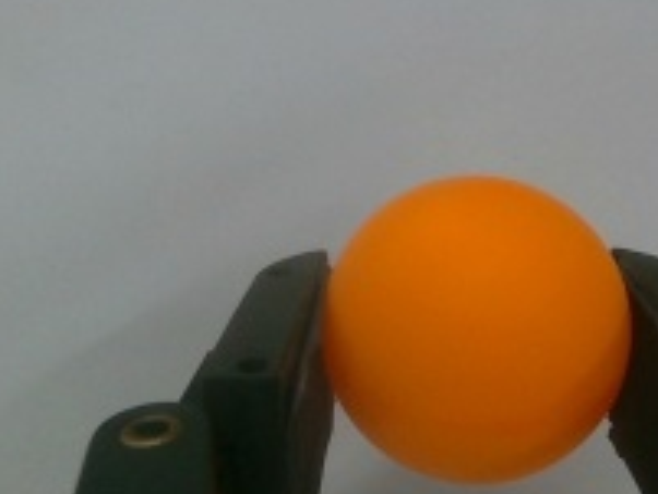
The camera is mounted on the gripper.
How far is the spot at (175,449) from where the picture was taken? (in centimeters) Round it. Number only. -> 6
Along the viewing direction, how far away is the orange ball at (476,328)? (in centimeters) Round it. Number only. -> 7
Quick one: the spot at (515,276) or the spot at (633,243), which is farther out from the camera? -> spot at (633,243)
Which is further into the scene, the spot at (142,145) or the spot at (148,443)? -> spot at (142,145)
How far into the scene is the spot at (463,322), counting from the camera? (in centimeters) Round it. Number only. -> 7
